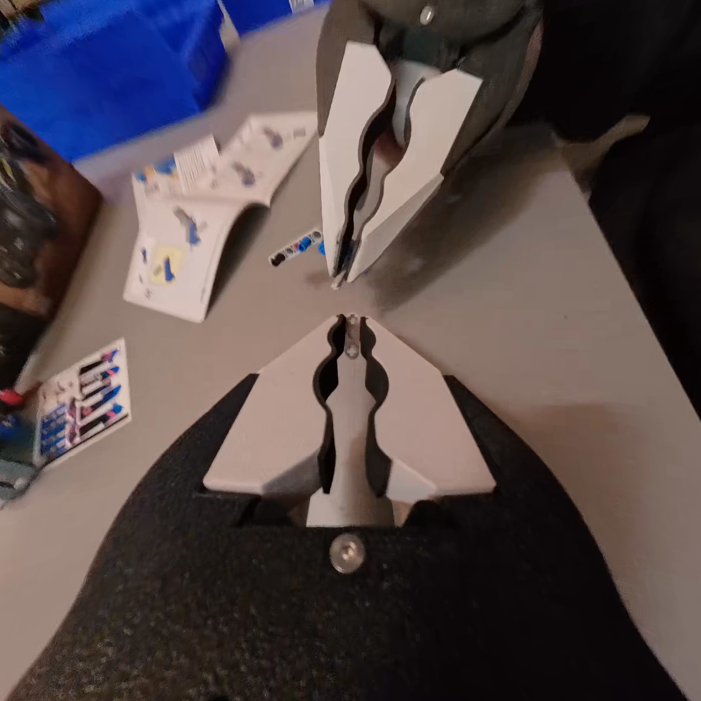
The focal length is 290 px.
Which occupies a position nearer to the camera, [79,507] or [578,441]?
[578,441]

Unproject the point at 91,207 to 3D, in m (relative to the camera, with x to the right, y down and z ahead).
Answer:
(-0.304, -0.167, 0.344)

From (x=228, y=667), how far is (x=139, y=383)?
23.5 cm

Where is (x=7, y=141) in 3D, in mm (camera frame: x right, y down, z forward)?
(-322, -197, 276)

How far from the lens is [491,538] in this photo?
0.182 ft

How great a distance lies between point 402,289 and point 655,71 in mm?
205

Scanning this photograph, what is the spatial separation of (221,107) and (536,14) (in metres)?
0.40

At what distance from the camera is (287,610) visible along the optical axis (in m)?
0.04

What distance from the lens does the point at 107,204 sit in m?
0.36

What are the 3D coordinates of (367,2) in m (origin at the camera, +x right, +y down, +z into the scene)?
(0.008, -0.151, 0.128)

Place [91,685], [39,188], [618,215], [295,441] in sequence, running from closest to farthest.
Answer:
[91,685] → [295,441] → [618,215] → [39,188]

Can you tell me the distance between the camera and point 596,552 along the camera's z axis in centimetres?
5.4

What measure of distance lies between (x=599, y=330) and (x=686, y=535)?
91 millimetres

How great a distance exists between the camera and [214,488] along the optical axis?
64mm

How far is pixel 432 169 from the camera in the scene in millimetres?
133

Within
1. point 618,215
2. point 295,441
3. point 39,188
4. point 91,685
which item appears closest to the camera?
point 91,685

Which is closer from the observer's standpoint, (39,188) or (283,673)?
(283,673)

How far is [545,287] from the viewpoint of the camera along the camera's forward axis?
0.562ft

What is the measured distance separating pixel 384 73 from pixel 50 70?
45.5cm

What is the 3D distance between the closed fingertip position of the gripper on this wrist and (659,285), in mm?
163

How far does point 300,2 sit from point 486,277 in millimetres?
636

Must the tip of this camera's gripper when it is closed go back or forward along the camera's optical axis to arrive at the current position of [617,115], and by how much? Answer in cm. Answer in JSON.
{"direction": "forward", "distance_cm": 5.2}

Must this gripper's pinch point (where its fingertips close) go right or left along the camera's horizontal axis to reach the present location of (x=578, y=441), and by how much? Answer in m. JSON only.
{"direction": "right", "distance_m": 0.106}

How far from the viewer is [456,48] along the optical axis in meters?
0.13

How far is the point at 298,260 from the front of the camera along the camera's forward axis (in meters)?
0.23

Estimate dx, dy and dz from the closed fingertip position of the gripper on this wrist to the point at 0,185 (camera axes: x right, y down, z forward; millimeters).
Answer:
(-315, -134, 112)
